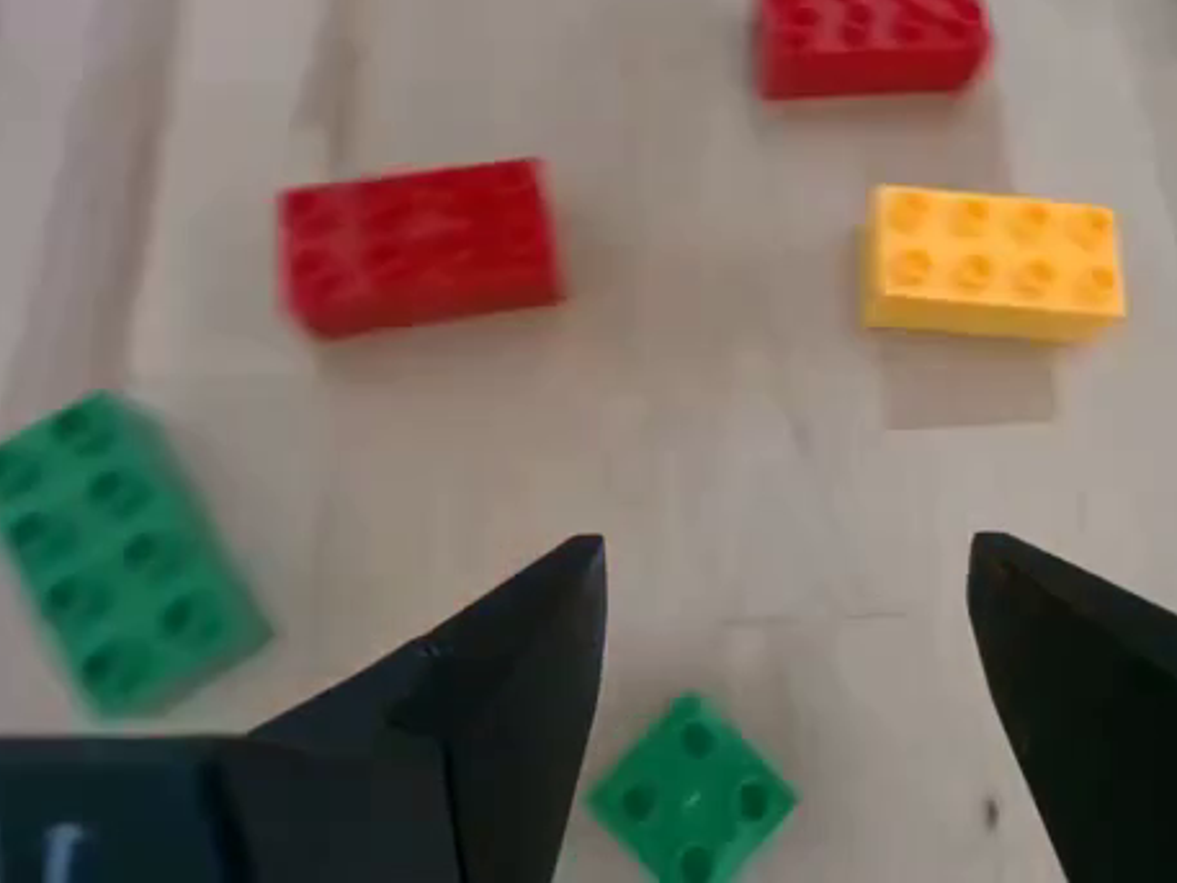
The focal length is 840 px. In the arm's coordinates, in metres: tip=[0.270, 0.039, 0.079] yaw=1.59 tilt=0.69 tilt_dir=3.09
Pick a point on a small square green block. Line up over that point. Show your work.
Small square green block: pixel (691, 801)
Where the gripper would land: (729, 628)
Error right in the image: about -0.009 m
Error up in the image: about -0.035 m
Image right, in the arm's axes = (cos(yaw), sin(yaw)) = (cos(1.59), sin(1.59)) = (-0.019, 1.000)
Image up, in the arm's axes = (-sin(yaw), cos(yaw)) = (-1.000, -0.019)
Move = error right * image right + error up * image up = -0.009 * (-0.019, 1.000) + (-0.035) * (-1.000, -0.019) = (0.035, -0.008) m
New position = tip + move = (0.270, 0.039) + (0.035, -0.008) = (0.305, 0.031) m
Length of the move = sqrt(0.035^2 + (-0.008)^2) = 0.036 m
Already lined up (within 0.02 m)? 0.036 >= 0.02, so no
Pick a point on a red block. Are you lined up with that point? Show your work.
Red block: pixel (423, 248)
Where the gripper would land: (729, 628)
Error right in the image: about -0.072 m
Error up in the image: about 0.083 m
Image right, in the arm's axes = (cos(yaw), sin(yaw)) = (cos(1.59), sin(1.59)) = (-0.019, 1.000)
Image up, in the arm's axes = (-sin(yaw), cos(yaw)) = (-1.000, -0.019)
Move = error right * image right + error up * image up = -0.072 * (-0.019, 1.000) + 0.083 * (-1.000, -0.019) = (-0.082, -0.074) m
New position = tip + move = (0.270, 0.039) + (-0.082, -0.074) = (0.188, -0.035) m
Length of the move = sqrt((-0.082)^2 + (-0.074)^2) = 0.110 m
Lined up (within 0.02 m)? 0.110 >= 0.02, so no
